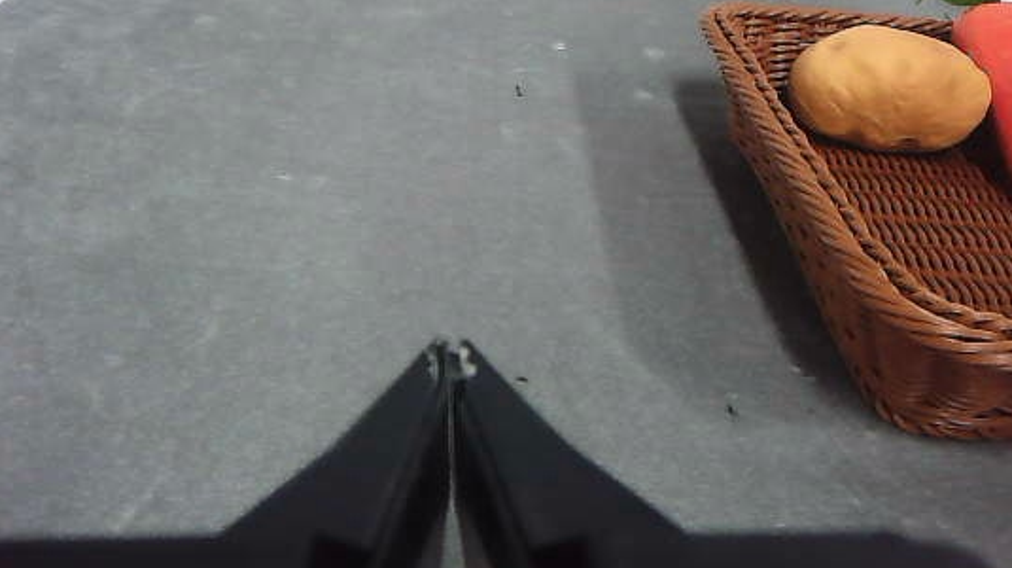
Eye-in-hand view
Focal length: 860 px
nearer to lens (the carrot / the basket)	The basket.
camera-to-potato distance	41.9 centimetres.
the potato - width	6.0 centimetres.
